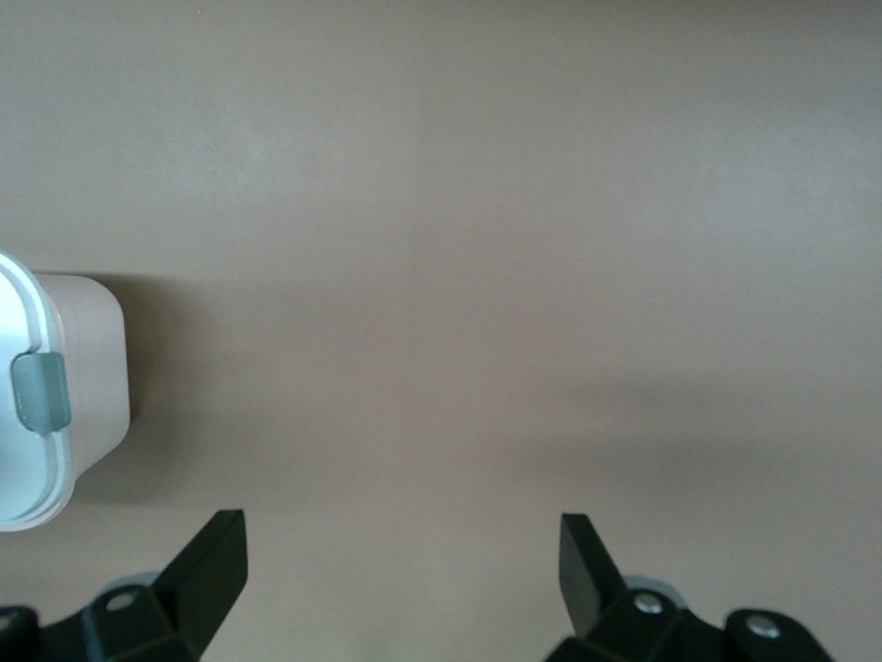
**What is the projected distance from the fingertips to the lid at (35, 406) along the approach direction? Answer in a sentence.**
To be level with the lid at (35, 406), the gripper must still advance 10.2 in.

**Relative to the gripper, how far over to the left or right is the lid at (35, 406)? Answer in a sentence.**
To be in line with the lid at (35, 406), the fingertips should slide 12.4 in to the left.

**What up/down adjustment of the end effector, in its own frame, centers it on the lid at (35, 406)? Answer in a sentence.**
For the arm to point straight at the lid at (35, 406), its up/down shift in gripper coordinates is 1.1 in down.

